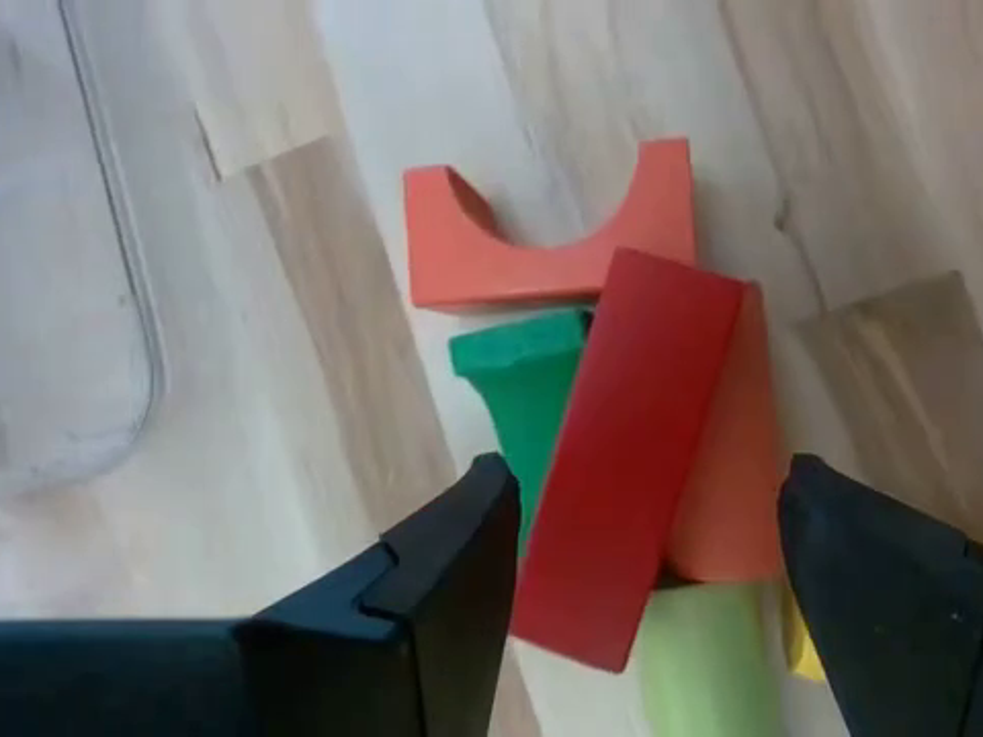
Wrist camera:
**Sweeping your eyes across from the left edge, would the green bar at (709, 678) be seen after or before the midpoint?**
After.

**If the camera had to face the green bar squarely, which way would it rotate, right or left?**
Right.

